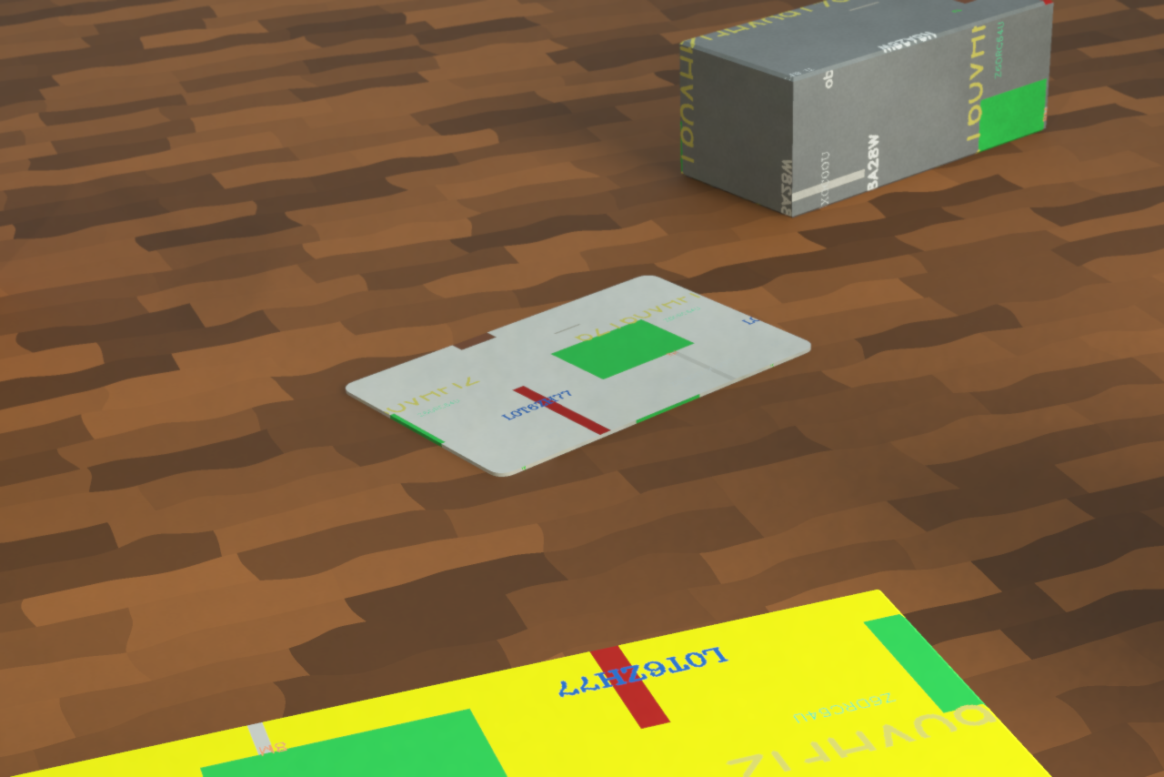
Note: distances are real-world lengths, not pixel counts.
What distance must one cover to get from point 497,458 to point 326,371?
0.188 feet

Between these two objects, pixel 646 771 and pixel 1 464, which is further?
pixel 1 464

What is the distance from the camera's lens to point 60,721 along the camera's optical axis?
0.374m

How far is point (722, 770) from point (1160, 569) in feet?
0.572

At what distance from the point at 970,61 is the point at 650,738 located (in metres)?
0.354

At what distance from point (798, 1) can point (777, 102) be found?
0.593 ft

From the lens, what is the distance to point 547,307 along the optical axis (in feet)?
1.692

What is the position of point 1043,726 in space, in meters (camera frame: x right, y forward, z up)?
(0.073, 0.364, -0.053)

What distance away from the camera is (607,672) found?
273 millimetres

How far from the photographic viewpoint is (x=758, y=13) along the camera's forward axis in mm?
711

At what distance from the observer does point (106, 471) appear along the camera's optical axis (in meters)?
0.452

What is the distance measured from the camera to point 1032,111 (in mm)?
603

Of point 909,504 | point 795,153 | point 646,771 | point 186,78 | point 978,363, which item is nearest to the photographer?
point 646,771

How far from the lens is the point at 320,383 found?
484mm

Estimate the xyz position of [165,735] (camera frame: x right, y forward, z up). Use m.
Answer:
(-0.067, 0.369, -0.055)

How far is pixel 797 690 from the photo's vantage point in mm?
269

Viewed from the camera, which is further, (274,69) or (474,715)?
(274,69)
